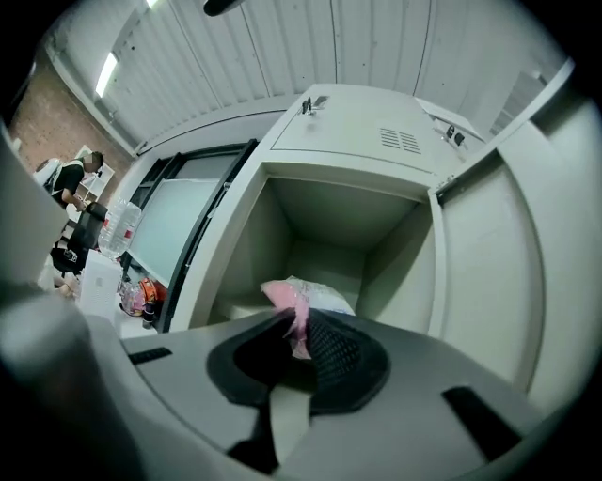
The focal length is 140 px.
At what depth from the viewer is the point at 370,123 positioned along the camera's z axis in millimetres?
206

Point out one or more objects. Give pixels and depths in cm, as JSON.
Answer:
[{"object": "packet", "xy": [303, 302], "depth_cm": 11.2}]

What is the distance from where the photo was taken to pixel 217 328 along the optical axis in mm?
63

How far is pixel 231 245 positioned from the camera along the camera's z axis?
173 millimetres

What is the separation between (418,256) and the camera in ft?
0.588

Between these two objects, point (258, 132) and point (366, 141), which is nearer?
point (366, 141)

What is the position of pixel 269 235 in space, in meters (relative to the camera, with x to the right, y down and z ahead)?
(-0.074, -0.005, 0.321)

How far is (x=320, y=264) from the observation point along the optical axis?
0.533 m

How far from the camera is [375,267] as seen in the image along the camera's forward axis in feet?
1.230

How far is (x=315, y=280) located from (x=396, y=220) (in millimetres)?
355

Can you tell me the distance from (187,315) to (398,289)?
317 mm

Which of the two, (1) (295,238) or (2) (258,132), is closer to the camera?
(1) (295,238)

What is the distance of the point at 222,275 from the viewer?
0.536ft

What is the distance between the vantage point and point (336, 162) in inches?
6.95

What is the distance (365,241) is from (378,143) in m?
0.281

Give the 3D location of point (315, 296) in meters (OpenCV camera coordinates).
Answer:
(0.012, 0.051, 0.117)

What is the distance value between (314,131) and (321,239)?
13.39 inches

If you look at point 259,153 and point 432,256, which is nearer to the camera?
point 432,256
